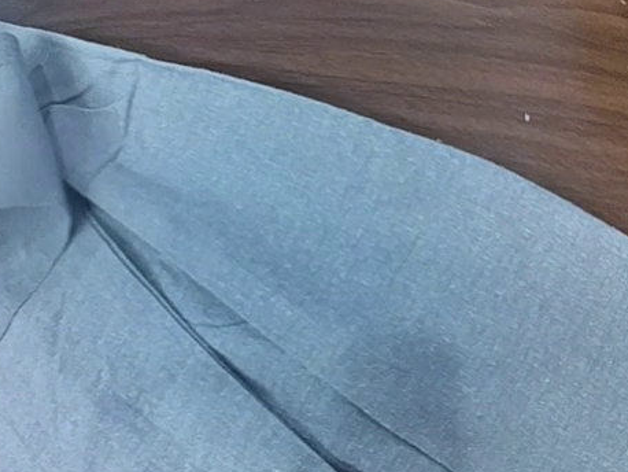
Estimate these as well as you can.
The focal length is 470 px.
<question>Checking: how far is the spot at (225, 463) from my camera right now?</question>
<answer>143 mm</answer>
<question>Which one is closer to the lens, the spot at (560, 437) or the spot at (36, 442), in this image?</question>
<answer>the spot at (560, 437)</answer>
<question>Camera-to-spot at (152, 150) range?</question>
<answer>190 mm</answer>
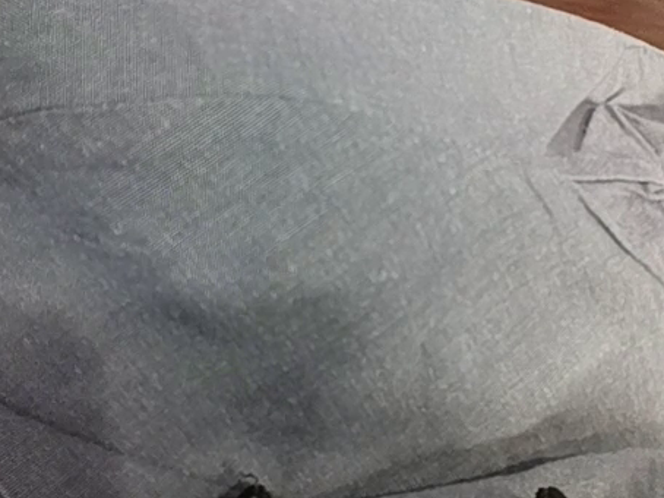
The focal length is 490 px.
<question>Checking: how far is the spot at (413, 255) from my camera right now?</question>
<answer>103 mm</answer>
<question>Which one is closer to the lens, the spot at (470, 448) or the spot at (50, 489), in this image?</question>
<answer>the spot at (50, 489)</answer>
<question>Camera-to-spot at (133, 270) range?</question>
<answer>87 mm</answer>
